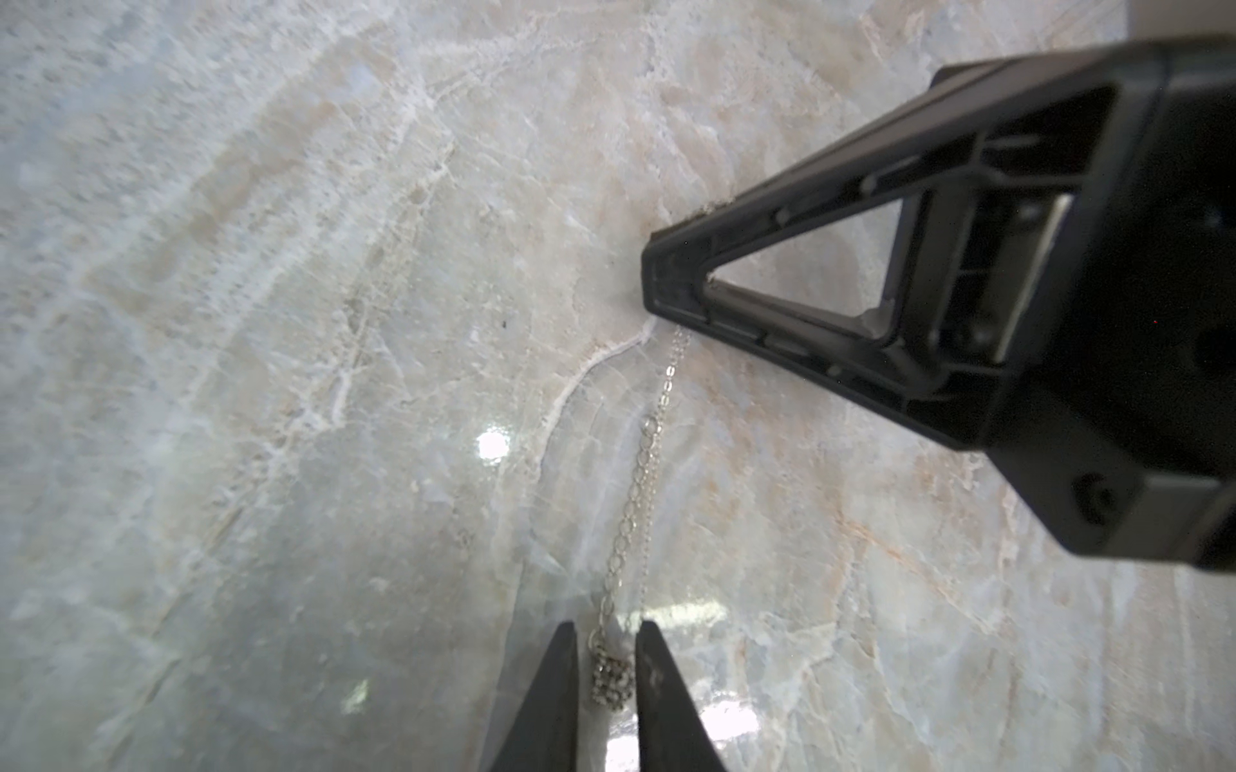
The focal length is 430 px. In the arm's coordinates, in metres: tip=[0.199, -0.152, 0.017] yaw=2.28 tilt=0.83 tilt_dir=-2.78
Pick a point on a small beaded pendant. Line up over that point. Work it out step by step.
Small beaded pendant: at (613, 680)
Going straight down, the gripper lands at: (600, 630)
Error right in the picture ≈ 0.004 m
Error up in the picture ≈ -0.010 m
Picture right, in the arm's axes = (cos(yaw), sin(yaw)) = (cos(2.28), sin(2.28)) = (-0.651, 0.759)
Picture up, in the arm's axes = (-sin(yaw), cos(yaw)) = (-0.759, -0.651)
Move = error right × picture right + error up × picture up = 0.004 × (-0.651, 0.759) + (-0.010) × (-0.759, -0.651) = (0.005, 0.010) m
Target = tip + move = (0.199, -0.152) + (0.005, 0.010) = (0.204, -0.142) m
Distance to move = √(0.005² + 0.010²) = 0.011 m
Lined up before moving (within 0.02 m)? 0.011 < 0.02, so yes
